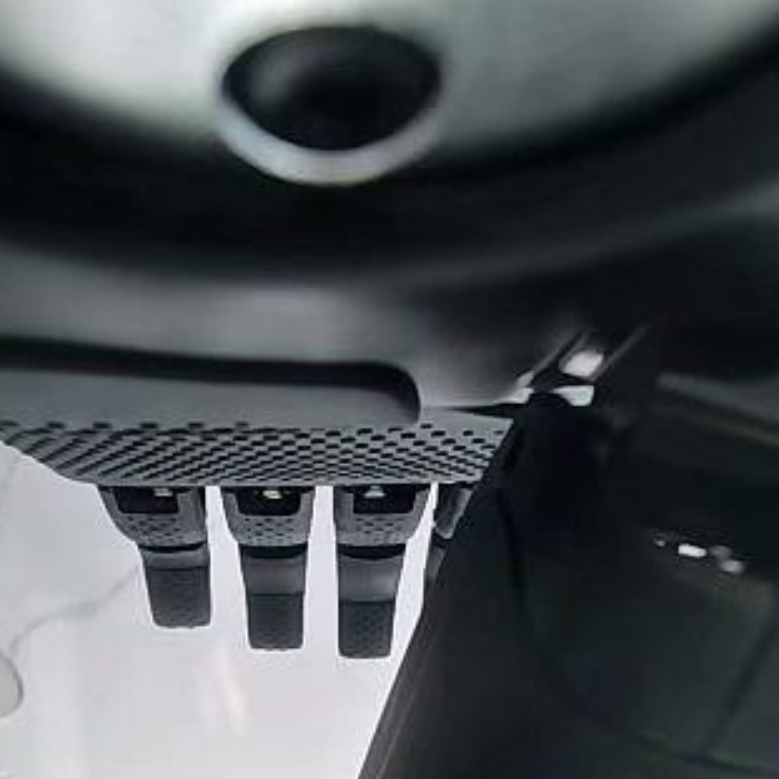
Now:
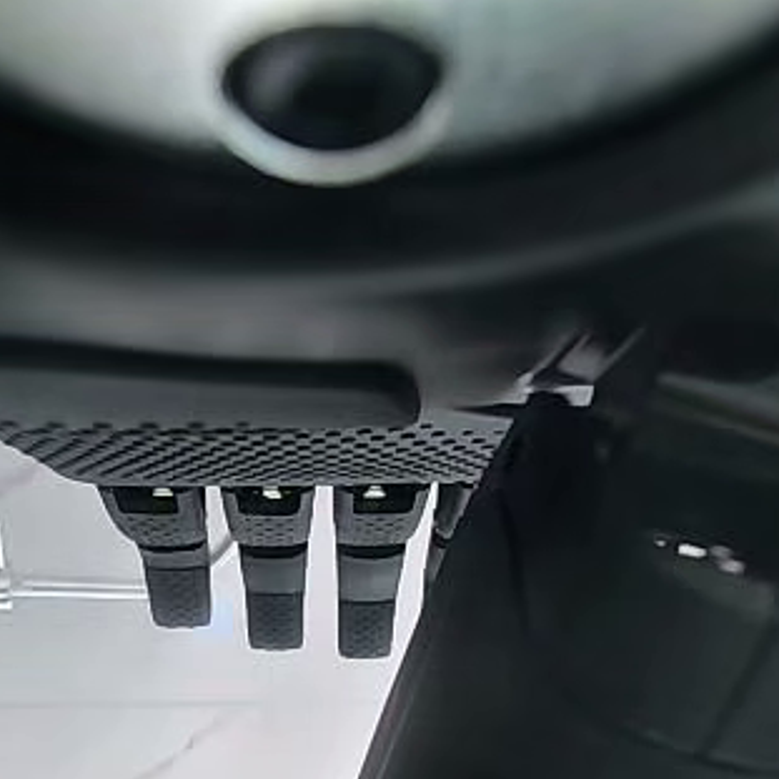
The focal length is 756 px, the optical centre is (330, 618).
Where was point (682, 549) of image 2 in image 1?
on the gripper
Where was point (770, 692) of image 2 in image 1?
on the gripper
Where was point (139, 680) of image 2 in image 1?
hidden
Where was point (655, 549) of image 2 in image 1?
on the gripper
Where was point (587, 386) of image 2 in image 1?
on the gripper
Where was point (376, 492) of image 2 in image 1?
on the gripper
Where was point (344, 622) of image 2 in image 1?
on the gripper
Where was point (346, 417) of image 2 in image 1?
on the gripper
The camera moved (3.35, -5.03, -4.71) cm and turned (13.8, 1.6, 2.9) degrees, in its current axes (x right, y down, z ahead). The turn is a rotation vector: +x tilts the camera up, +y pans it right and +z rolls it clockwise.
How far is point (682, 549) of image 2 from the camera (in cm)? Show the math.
Same point in image 1: it moves with the camera, so can't triangulate
Depth ≈ 5.8 cm
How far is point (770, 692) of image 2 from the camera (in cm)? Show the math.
Same point in image 1: it moves with the camera, so can't triangulate
Depth ≈ 6.0 cm
